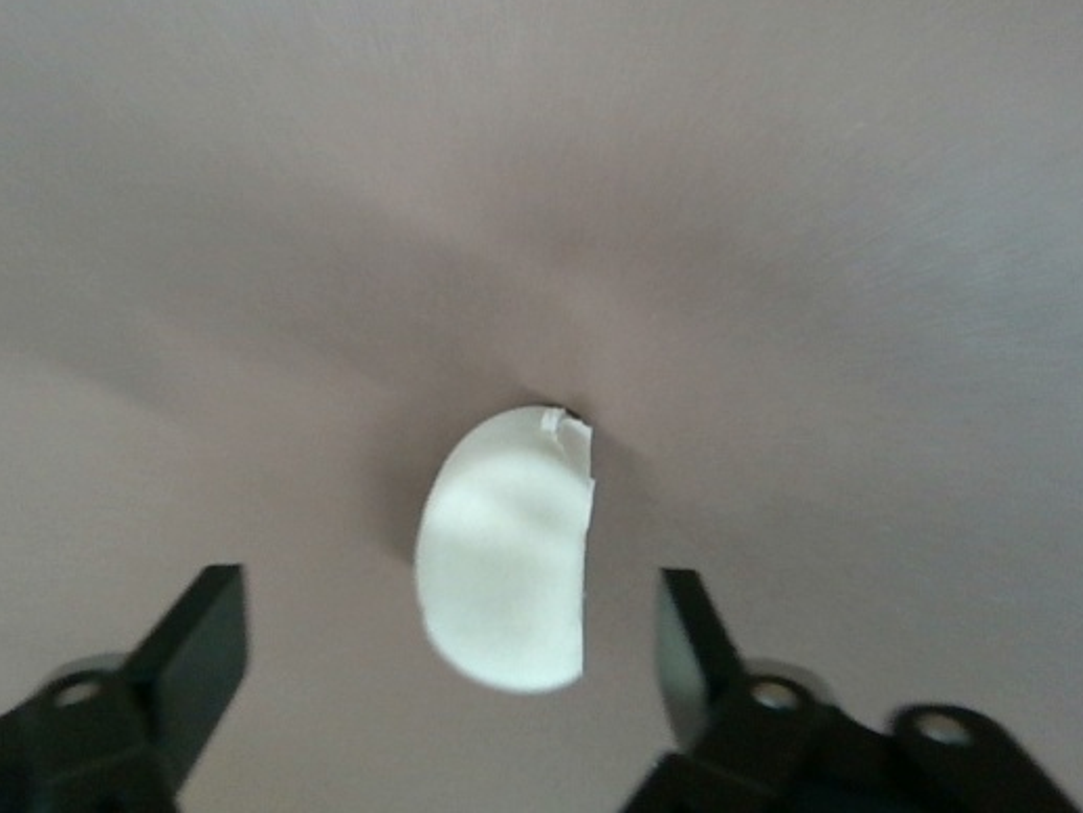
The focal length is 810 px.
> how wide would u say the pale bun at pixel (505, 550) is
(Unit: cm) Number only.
4.0
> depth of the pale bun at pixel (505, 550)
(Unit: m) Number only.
0.191
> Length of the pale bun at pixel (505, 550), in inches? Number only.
2.7
